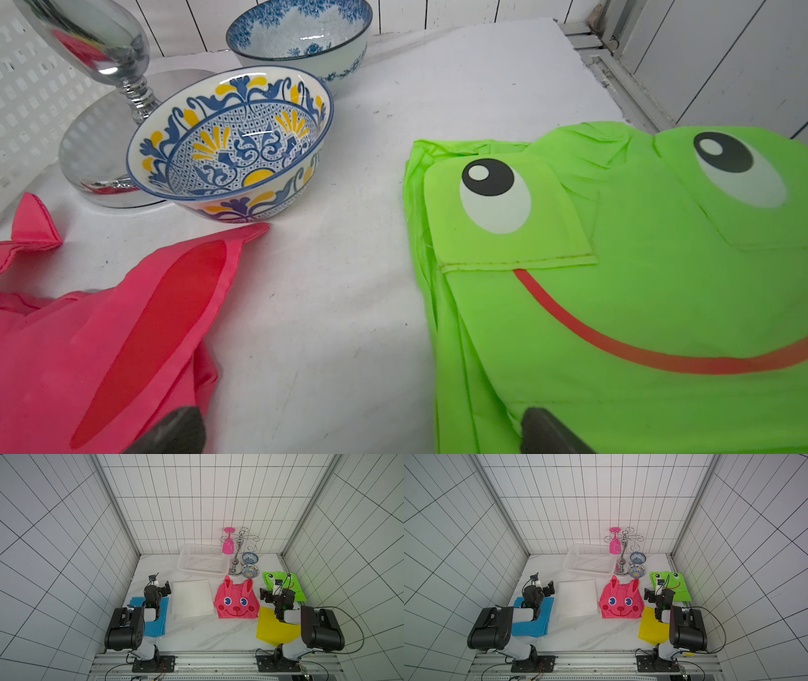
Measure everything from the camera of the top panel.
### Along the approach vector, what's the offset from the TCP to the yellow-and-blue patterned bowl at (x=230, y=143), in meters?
Approx. 0.185 meters.

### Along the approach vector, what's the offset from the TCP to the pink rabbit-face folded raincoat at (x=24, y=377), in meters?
Approx. 0.047 meters.

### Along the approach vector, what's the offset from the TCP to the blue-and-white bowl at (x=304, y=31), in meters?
Approx. 0.289 meters.

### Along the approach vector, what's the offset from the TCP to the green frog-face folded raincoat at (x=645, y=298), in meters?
Approx. 0.060 meters.

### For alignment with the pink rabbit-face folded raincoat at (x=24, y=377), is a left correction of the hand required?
Yep.

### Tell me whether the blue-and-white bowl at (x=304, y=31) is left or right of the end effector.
Left.

